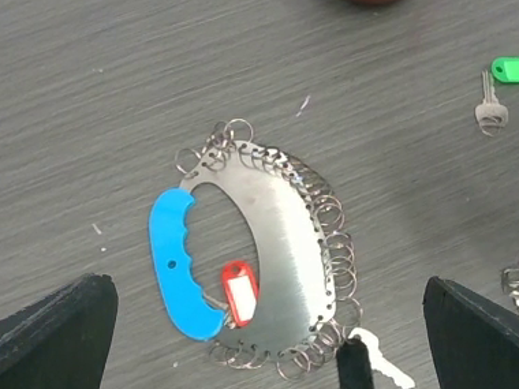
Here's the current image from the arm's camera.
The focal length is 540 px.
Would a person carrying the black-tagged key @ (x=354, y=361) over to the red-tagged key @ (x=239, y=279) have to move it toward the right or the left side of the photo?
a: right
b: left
b: left

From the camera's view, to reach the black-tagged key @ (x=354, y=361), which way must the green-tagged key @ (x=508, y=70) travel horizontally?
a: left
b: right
a: left

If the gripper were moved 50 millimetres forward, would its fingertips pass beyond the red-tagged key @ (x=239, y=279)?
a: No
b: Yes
a: No

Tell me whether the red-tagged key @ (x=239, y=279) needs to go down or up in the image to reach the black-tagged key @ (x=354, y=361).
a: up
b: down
b: down

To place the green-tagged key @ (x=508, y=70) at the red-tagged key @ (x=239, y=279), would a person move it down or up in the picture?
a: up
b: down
b: down

